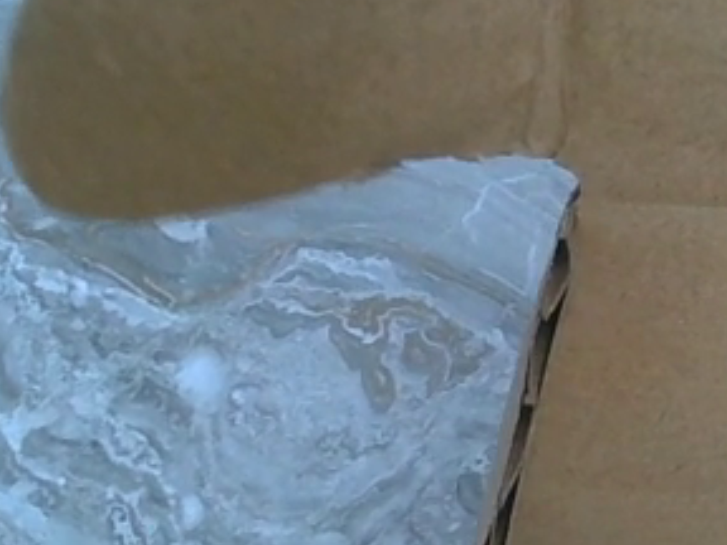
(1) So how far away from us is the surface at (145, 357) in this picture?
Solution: Roughly 12.7 in
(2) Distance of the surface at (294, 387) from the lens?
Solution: Roughly 12.6 in
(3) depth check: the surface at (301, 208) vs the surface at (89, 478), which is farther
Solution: The surface at (301, 208)
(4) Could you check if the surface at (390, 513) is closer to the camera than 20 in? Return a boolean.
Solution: True
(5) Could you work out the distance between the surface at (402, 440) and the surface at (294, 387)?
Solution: Roughly 1.5 in
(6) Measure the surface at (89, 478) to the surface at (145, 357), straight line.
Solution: Roughly 1.8 in
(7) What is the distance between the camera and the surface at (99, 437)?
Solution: Roughly 11.8 in
